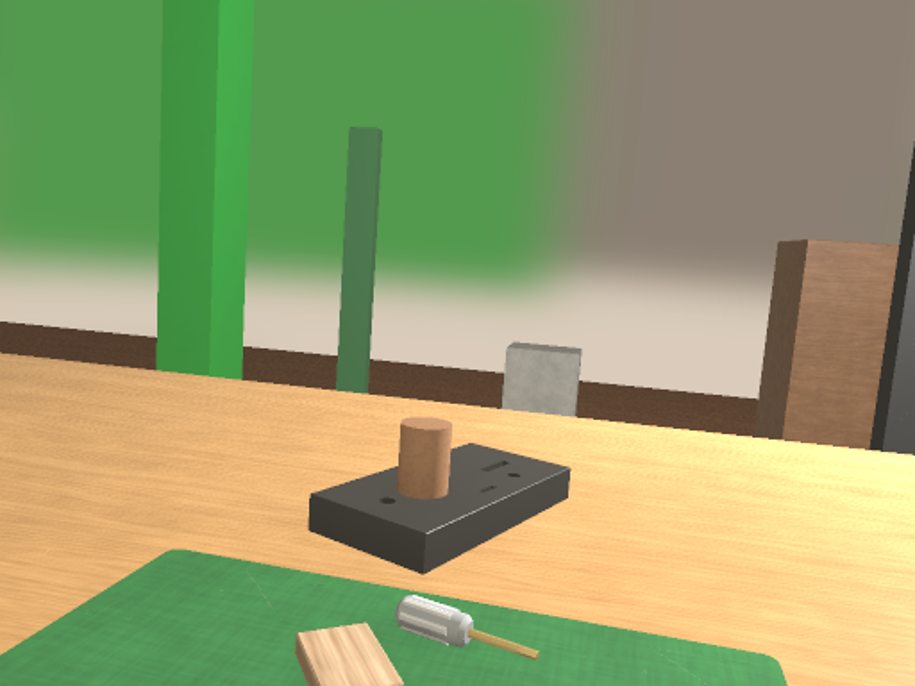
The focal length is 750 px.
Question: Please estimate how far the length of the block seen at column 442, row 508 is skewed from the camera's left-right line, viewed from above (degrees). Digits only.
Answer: 55

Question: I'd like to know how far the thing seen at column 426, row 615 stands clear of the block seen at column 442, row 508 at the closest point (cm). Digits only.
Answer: 6.3

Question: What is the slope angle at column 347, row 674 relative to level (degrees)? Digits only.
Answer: 0

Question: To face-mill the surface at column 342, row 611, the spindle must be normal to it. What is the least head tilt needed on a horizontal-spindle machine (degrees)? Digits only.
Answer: 90

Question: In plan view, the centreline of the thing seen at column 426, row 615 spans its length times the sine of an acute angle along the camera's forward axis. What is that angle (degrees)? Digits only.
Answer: 28

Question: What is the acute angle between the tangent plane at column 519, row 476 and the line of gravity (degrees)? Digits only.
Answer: 89

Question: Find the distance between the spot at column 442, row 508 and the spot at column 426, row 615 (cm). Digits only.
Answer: 13.7

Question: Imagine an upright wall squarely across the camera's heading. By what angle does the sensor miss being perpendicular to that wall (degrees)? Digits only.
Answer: 82

